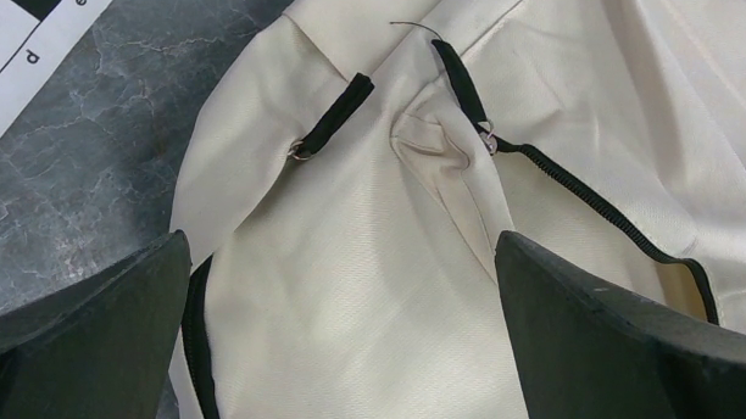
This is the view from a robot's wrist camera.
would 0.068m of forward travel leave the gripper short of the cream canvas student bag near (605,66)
Yes
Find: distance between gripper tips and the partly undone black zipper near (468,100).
0.128m
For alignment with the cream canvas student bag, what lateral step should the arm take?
0.139m right
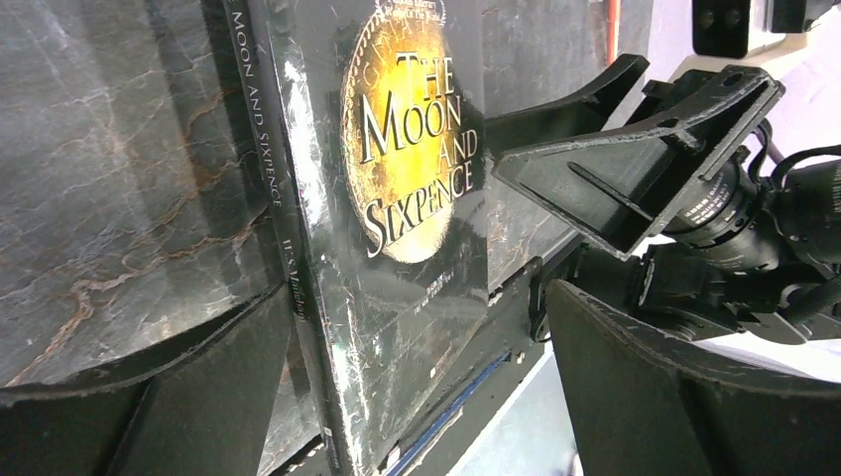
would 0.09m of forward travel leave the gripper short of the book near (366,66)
No
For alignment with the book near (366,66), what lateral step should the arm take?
0.019m left
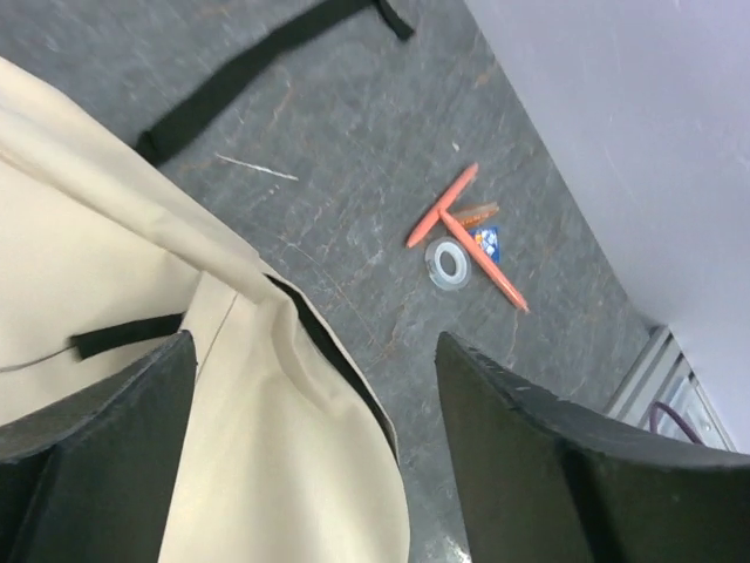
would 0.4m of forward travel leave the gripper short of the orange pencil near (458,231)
No
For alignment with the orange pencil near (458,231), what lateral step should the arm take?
0.130m right
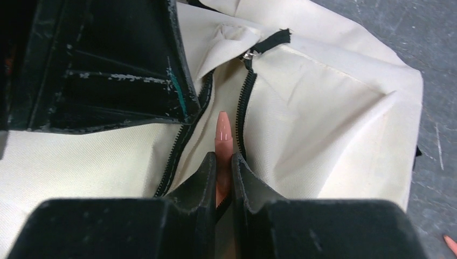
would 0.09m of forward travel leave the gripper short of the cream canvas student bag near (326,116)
No
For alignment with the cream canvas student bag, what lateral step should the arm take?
0.082m right
